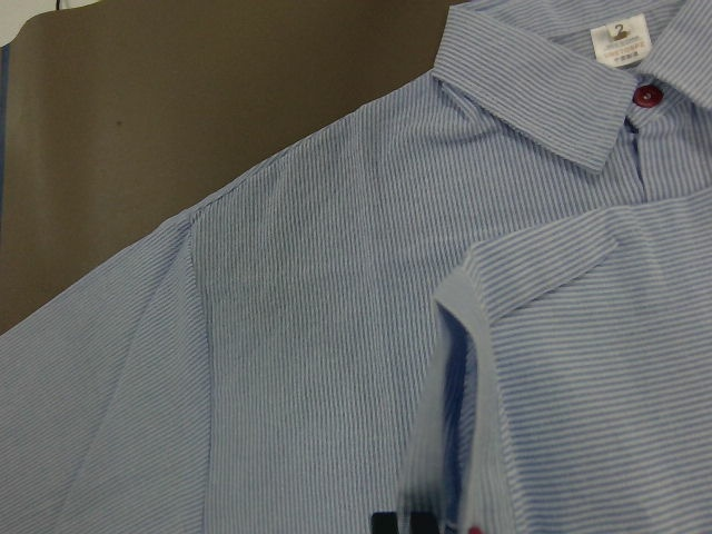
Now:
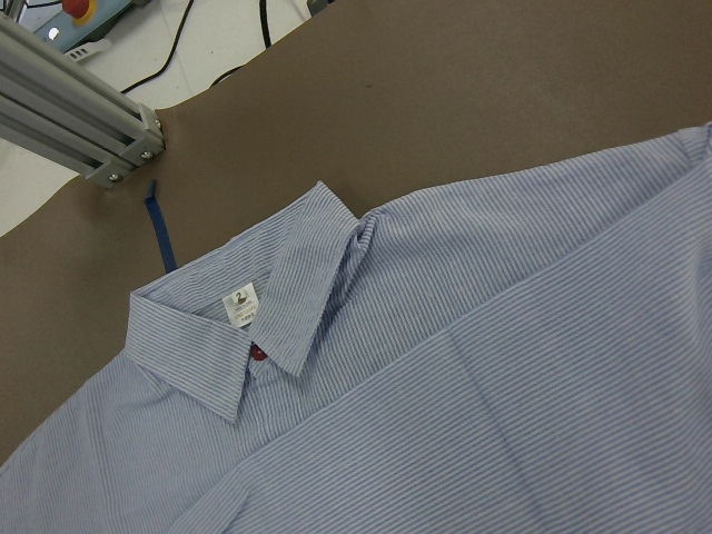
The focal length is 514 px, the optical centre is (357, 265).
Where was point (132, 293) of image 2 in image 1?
[454, 6]
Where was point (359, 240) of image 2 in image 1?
out of view
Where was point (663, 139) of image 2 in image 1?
out of view
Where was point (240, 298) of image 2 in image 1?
[621, 32]
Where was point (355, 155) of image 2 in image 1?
out of view
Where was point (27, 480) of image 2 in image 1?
[259, 206]
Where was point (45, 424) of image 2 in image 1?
[292, 148]
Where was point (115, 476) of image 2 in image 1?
[391, 218]
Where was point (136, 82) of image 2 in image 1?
out of view
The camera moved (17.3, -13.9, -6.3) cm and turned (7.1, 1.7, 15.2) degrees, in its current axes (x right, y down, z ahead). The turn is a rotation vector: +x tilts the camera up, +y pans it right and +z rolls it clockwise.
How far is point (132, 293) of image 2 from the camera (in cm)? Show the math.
Same point in image 1: (454, 6)
Lens distortion: small
Corrected for the turn = (454, 6) rotated by (-7.1, -1.7, -15.2) degrees = (375, 68)
Parallax in x = 375 - 132 = 243 px
Pixels from centre = 375 - 357 = 18 px
Depth = (focal length * move right - pixels from centre * move ahead) / parallax = (514 * 17.3 - 18 * (-6.3)) / 243 = (8892.2 - (-113.4)) / 243 = 9005.6 / 243 = 37.1 cm
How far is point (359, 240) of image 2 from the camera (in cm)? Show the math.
Same point in image 1: out of view, so can't triangulate
Depth ≈ 31.3 cm
